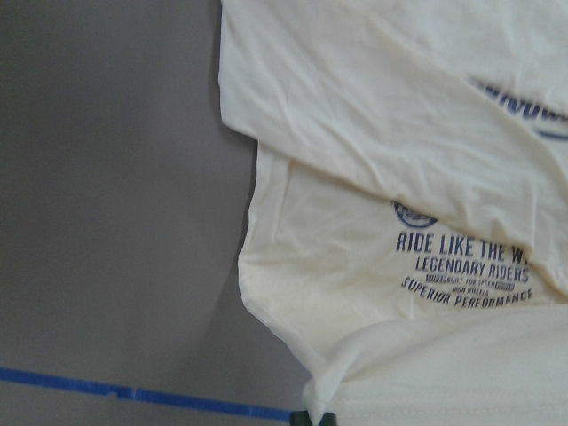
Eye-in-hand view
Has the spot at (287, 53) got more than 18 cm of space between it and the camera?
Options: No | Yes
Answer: Yes
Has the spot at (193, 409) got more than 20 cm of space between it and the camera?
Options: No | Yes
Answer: Yes
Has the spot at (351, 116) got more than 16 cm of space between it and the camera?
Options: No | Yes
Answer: Yes
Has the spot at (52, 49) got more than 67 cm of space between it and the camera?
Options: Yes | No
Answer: No
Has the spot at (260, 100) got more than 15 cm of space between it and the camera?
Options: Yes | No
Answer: Yes
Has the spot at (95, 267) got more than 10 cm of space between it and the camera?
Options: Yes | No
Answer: Yes
